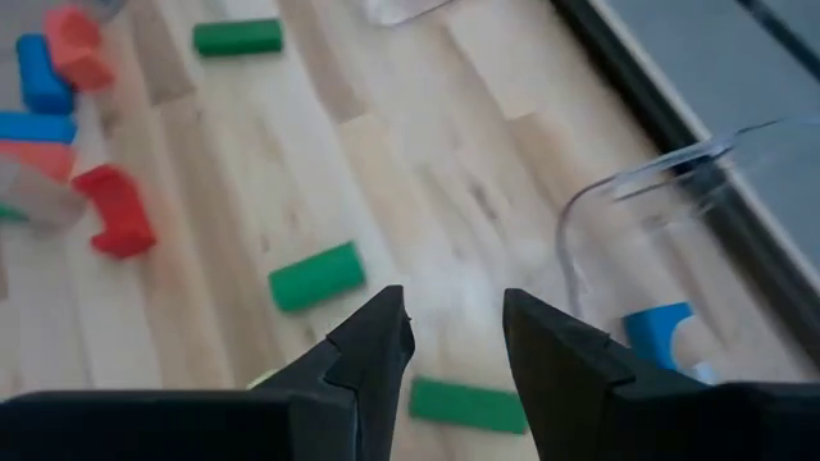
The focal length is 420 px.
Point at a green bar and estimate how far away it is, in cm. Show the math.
Pixel: (328, 274)
Edges: (273, 296), (359, 262)
Size in the image = sqrt((359 - 273)^2 + (296 - 262)^2) = 92 px
Real size ≈ 5.9 cm
Depth = focal length * real size / size in the image = 420 * 5.9 / 92 = 26.9 cm
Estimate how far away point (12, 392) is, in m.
0.28
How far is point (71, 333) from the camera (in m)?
0.29
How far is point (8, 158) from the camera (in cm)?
26.4
